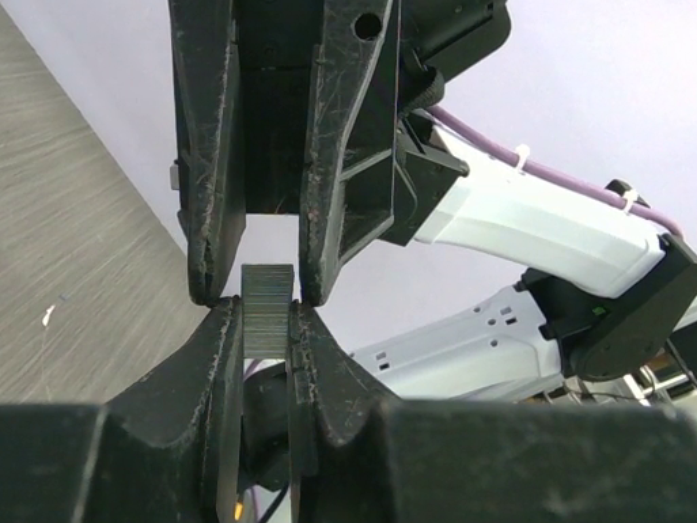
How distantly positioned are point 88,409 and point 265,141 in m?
0.167

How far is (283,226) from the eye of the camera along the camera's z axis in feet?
2.506

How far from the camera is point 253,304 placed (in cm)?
14.1

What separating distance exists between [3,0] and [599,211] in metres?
0.708

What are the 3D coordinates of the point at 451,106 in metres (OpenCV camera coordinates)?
(0.118, -0.181, 0.698)

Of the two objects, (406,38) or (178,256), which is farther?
(178,256)

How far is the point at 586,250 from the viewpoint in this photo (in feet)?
1.310

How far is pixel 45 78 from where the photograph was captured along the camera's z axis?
0.658 meters

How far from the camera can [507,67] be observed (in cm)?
68.1

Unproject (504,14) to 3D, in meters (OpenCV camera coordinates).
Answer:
(0.070, -0.112, 0.273)

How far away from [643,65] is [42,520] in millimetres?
765

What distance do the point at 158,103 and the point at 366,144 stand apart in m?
0.596

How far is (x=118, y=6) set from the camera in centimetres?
67.1

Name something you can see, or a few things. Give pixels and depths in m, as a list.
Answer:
- short ribbed grey staple strip (268, 300): 0.142 m

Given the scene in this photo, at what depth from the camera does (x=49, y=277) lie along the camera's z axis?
1.631 feet

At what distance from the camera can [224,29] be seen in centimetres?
15.7

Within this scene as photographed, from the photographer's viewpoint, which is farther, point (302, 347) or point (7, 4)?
point (7, 4)

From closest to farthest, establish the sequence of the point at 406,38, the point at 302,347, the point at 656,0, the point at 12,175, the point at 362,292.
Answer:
the point at 302,347, the point at 406,38, the point at 12,175, the point at 656,0, the point at 362,292
